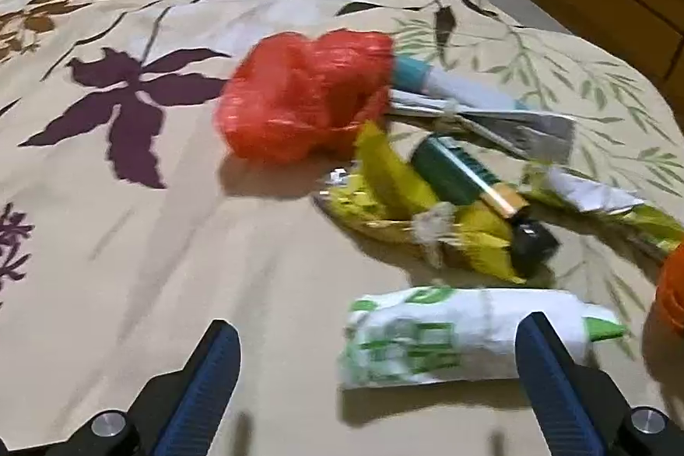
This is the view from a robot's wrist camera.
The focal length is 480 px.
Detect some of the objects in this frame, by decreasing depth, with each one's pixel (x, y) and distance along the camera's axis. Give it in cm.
1. red plastic bag: [293, 96]; 18.7 cm
2. green black marker: [457, 177]; 18.4 cm
3. yellow plastic wrapper: [381, 198]; 18.4 cm
4. white green tube: [433, 334]; 13.2 cm

